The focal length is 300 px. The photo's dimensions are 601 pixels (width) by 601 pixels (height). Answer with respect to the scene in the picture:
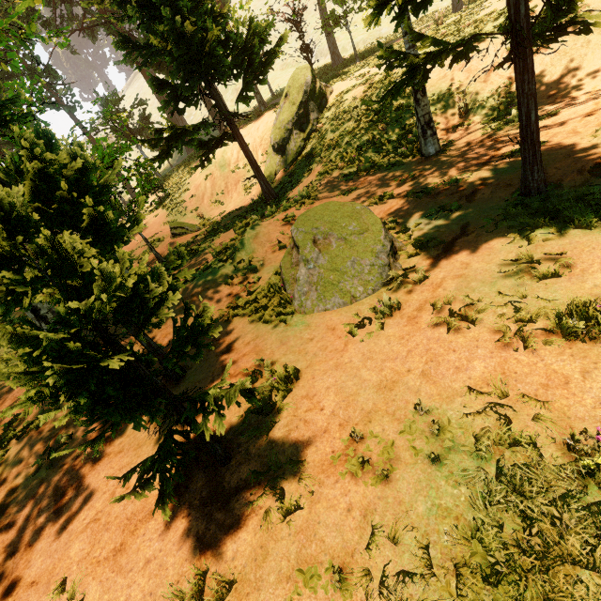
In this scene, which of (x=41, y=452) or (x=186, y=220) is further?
(x=186, y=220)

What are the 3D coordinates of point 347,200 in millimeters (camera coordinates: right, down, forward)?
(1648, -3476, 10445)

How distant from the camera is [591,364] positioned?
3006 millimetres

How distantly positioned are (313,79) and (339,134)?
205 inches

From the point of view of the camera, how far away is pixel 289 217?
33.2 feet

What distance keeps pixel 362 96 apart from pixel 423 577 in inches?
720

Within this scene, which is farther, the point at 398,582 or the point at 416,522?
the point at 416,522

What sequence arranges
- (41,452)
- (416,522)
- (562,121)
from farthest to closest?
1. (562,121)
2. (41,452)
3. (416,522)

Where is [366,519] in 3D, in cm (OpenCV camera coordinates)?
(61, 201, 275)

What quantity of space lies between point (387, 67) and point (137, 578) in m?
9.34

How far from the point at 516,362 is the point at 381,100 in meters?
6.31

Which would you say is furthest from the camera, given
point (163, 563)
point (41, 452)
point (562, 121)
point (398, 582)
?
point (562, 121)

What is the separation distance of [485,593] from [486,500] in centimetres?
59

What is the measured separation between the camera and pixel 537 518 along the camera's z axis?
221 cm

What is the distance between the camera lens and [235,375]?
5.44 meters

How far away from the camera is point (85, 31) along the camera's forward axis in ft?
104

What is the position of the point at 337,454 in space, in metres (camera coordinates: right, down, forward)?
(0.41, 1.71, 3.32)

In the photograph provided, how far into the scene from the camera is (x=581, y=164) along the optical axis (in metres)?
6.03

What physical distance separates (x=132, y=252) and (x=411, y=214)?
18111mm

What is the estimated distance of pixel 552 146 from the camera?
7.28 metres

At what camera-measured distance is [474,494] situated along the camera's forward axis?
2562 mm

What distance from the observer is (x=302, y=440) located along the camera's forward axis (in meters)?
3.72

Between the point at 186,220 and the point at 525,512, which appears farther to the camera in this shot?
the point at 186,220
